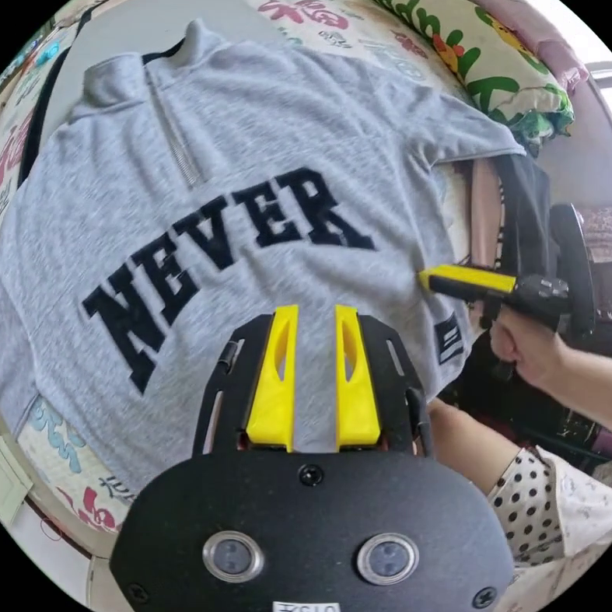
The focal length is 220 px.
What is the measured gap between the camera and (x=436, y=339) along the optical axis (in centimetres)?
36.7

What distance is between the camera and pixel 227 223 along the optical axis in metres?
0.244

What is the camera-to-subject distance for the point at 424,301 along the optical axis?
34.4cm

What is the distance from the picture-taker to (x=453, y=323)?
15.04 inches

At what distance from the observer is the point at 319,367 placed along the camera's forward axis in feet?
0.910

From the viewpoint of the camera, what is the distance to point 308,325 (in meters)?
0.270

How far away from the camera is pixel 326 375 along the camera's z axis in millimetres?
305
